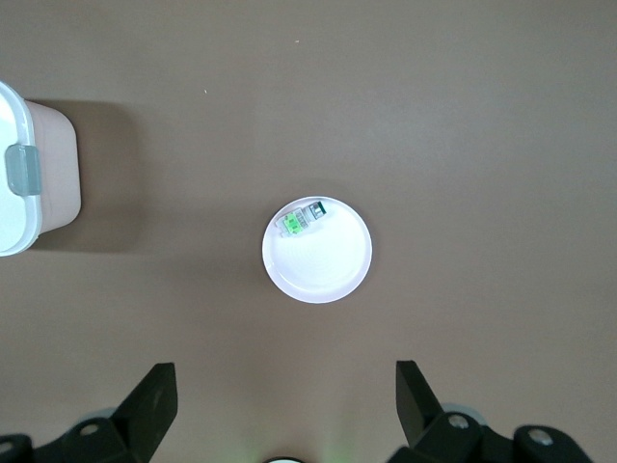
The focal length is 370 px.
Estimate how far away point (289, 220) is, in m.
0.609
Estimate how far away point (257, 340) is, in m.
0.684
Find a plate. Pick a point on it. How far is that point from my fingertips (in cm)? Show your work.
Where the fingertips would meet: at (286, 368), depth ≈ 16.4 cm
Plate: at (318, 265), depth ≈ 65.0 cm
Forward = object depth - fingertip depth = 65.0 - 16.4 = 48.6 cm
Right of the fingertips ≈ 2.5 cm
Down from the fingertips ≈ -0.3 cm
Total distance = sqrt(forward^2 + right^2 + down^2) = sqrt(48.6^2 + 2.5^2 + (-0.3)^2) = 48.7 cm
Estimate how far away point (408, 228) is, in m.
0.633
